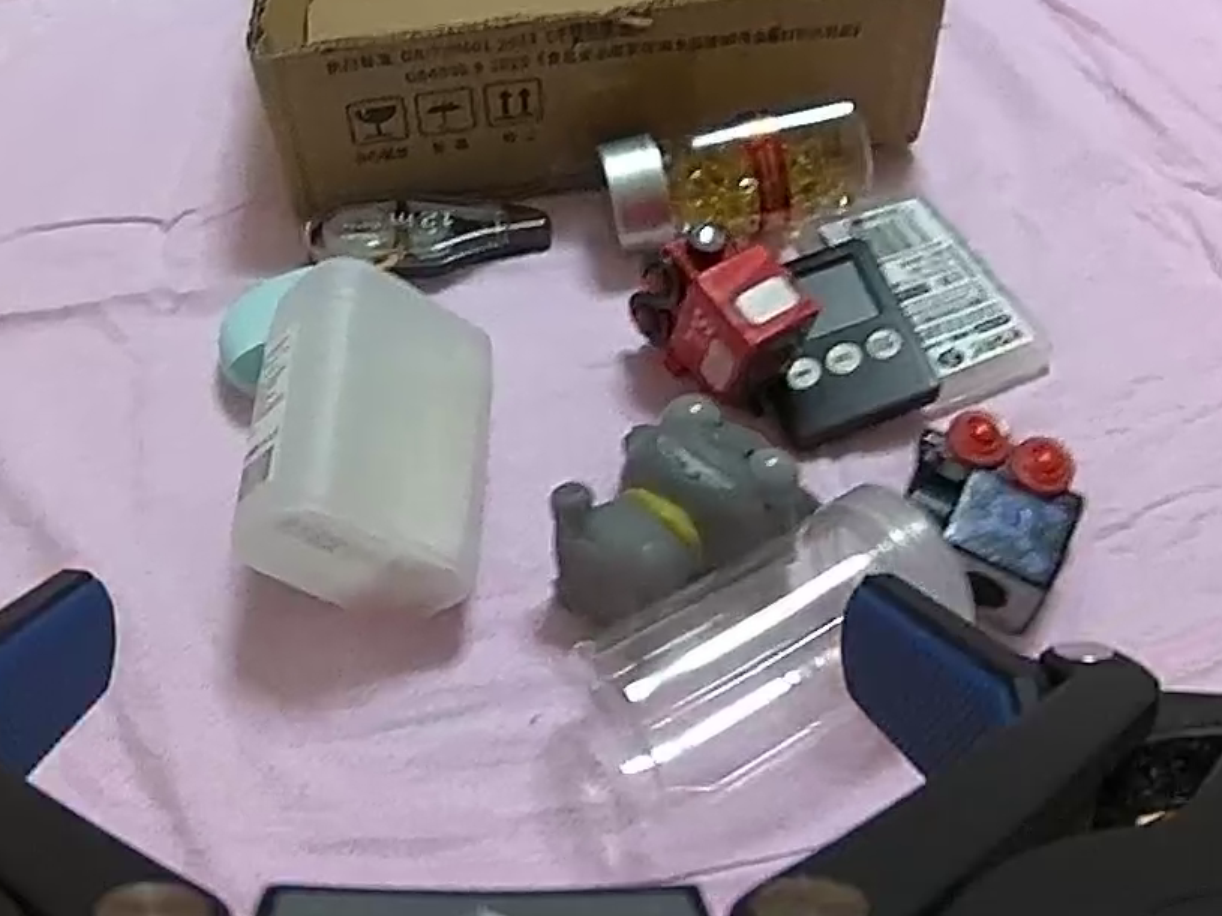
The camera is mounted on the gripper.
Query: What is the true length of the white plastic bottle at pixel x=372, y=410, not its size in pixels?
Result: 3.6 in.
